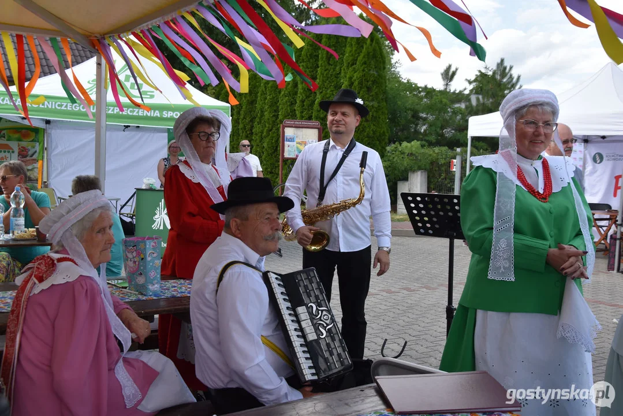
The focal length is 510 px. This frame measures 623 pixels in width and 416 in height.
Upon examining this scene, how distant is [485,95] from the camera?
39531 mm

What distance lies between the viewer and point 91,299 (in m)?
2.04

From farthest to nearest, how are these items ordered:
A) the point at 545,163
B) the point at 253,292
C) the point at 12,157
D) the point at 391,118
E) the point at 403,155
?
the point at 391,118
the point at 403,155
the point at 12,157
the point at 545,163
the point at 253,292

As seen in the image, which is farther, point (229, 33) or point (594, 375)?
point (594, 375)

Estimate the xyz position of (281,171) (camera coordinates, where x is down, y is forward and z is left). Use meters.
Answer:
(-0.90, 12.35, 0.73)

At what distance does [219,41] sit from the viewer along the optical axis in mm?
17969

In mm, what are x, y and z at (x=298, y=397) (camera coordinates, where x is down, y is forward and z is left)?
(845, 2260, 57)

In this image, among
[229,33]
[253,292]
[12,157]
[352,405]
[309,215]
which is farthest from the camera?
[12,157]

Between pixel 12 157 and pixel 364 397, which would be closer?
pixel 364 397

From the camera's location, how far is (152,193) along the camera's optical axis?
318 inches

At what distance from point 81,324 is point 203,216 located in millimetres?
1531

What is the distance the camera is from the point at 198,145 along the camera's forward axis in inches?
143

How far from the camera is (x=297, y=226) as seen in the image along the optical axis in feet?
12.8

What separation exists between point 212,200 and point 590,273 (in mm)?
2334

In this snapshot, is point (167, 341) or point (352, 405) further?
point (167, 341)

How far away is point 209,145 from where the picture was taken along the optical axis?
3629 mm

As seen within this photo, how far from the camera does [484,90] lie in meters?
39.7

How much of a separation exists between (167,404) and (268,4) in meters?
2.20

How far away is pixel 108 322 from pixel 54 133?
34.1 feet

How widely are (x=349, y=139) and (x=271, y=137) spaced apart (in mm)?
14587

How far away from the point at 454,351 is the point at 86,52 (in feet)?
59.5

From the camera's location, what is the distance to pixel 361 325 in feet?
12.8

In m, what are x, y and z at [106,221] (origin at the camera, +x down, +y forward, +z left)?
(0.06, 2.36, 0.96)
